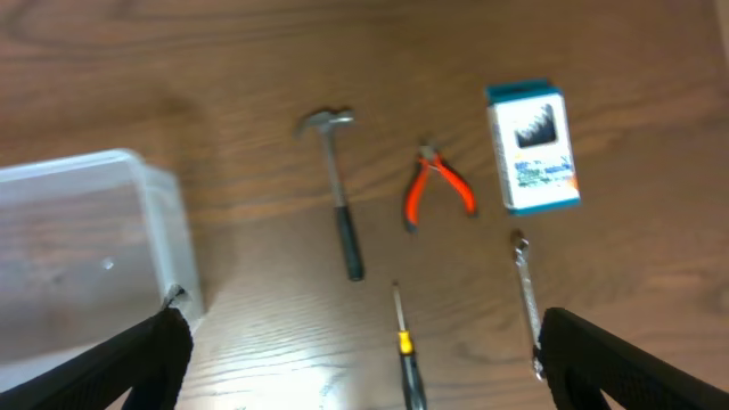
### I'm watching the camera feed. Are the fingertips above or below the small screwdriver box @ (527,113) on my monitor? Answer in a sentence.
In the image, the fingertips are below the small screwdriver box @ (527,113).

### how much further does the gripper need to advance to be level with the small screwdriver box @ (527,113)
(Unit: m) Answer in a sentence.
That'd be 0.335 m.

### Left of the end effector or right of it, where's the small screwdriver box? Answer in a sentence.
That's right.

